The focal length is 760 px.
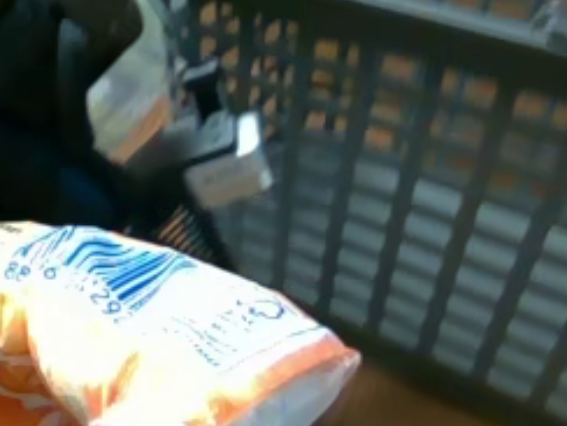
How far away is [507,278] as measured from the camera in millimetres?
440

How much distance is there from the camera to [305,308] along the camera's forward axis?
537 mm

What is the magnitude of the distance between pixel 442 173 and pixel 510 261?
0.208ft

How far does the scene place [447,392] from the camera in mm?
516

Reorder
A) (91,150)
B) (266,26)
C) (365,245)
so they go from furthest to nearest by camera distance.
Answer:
1. (365,245)
2. (266,26)
3. (91,150)

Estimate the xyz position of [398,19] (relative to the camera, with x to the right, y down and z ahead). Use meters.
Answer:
(0.053, -0.092, 0.376)

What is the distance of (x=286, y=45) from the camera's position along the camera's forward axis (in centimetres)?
42.5

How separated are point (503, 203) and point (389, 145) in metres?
0.070

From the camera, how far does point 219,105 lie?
15.93 inches

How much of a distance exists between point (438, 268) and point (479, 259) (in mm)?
27

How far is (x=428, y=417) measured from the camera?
51.4cm

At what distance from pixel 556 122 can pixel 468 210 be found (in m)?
0.065

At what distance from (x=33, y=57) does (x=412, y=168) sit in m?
0.210

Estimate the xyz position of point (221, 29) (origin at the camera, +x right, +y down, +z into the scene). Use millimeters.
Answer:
(-37, -105, 437)

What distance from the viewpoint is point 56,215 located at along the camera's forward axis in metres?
0.362

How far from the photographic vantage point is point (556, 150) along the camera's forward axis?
386mm

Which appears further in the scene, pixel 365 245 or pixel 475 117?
pixel 365 245

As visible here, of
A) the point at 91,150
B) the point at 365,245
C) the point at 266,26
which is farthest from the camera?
the point at 365,245

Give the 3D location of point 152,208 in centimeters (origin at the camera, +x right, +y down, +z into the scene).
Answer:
(-6.8, -0.2, 38.1)

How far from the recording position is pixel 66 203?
14.18 inches

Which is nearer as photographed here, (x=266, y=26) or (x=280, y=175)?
(x=266, y=26)

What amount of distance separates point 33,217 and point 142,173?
0.060 meters

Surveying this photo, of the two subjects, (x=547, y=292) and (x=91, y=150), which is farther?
(x=547, y=292)
